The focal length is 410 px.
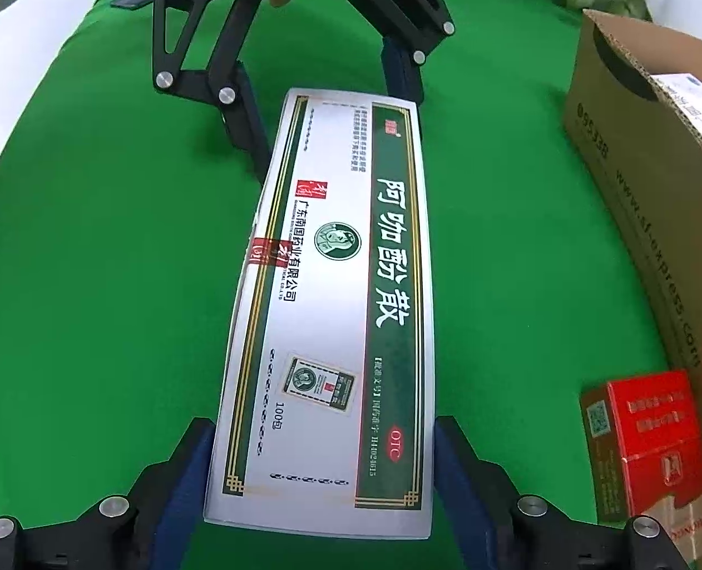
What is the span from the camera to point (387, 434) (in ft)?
0.306

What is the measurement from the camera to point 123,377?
14.4 centimetres

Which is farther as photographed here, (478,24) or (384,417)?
(478,24)

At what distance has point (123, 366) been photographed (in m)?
0.146

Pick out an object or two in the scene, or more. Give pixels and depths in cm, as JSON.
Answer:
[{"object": "red cigarette pack", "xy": [651, 449], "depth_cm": 12.3}, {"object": "open cardboard carton", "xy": [667, 228], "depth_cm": 14.7}, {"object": "box", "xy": [323, 100], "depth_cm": 15.6}]

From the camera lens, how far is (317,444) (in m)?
0.090

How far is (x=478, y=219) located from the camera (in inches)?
7.57

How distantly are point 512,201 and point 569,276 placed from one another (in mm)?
49

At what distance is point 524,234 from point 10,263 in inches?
10.73

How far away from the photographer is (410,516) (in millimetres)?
83

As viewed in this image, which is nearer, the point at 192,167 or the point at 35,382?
the point at 35,382

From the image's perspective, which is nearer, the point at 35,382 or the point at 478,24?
the point at 35,382

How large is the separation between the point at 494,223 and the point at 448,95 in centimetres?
11.3

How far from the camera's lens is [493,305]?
16.7 centimetres

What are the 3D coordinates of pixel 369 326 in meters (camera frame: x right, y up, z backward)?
(0.005, -0.011, -0.108)

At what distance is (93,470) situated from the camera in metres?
0.123

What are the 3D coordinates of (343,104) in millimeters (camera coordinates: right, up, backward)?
(-2, 72, -155)

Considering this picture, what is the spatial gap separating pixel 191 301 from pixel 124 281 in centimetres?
3.7
